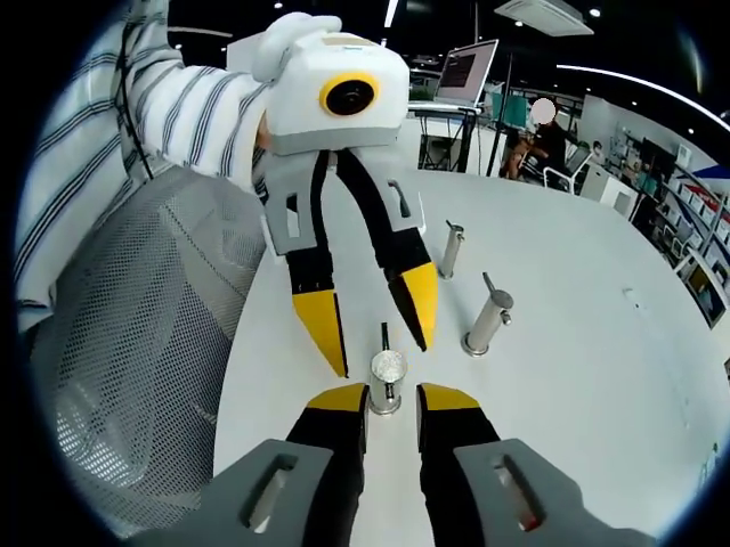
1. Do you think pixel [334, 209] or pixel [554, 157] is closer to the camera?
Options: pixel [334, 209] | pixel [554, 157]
pixel [334, 209]
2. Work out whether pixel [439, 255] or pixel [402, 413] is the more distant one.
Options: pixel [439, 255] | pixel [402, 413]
pixel [439, 255]
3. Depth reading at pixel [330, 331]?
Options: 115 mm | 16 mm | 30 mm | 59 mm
115 mm
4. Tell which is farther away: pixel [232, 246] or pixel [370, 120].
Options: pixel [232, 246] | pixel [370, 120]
pixel [232, 246]
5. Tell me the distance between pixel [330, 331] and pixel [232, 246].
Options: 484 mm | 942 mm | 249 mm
249 mm
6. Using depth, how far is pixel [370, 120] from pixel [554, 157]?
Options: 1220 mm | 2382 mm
2382 mm
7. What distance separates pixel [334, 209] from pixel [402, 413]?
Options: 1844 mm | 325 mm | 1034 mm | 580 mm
325 mm
